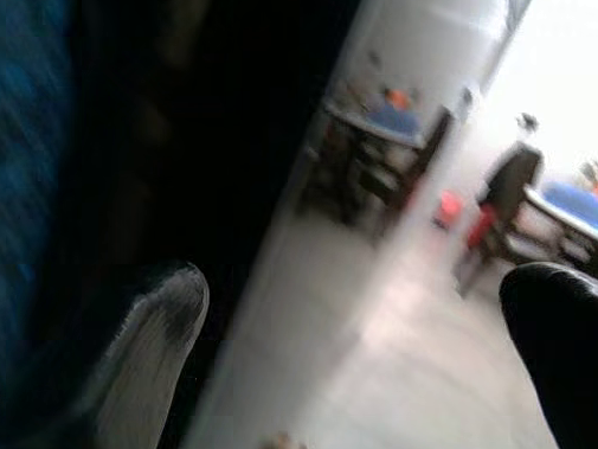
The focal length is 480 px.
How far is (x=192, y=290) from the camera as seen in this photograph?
0.313 ft

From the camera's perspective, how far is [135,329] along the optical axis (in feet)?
0.226

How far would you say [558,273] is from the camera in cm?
8.5

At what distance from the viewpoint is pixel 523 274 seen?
0.093 meters

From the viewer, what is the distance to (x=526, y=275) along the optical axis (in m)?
0.092

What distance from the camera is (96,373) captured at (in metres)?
0.060

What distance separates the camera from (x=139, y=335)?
70mm

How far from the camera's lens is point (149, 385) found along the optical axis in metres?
0.073
